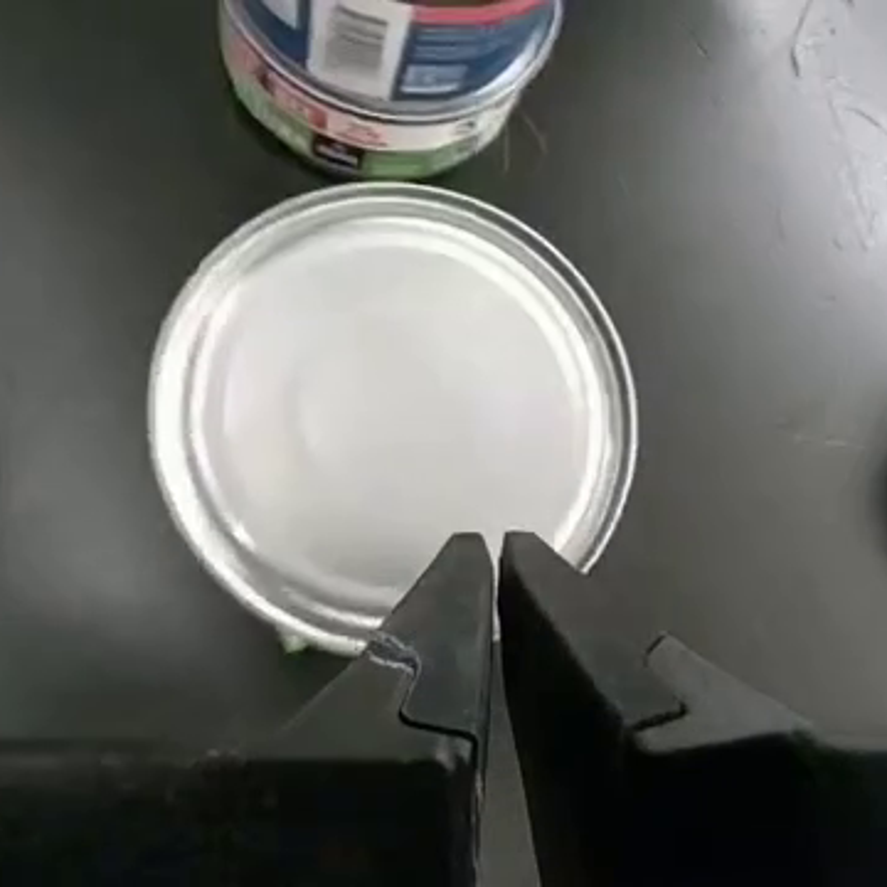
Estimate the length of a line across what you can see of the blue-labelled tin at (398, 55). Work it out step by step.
Physical size ≈ 6.3 cm
Opposite edges: (269, 55), (543, 55)
Size in pixels = 543 − 269 = 274 px
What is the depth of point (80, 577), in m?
0.182
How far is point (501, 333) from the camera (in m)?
0.140
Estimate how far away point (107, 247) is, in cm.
19.8
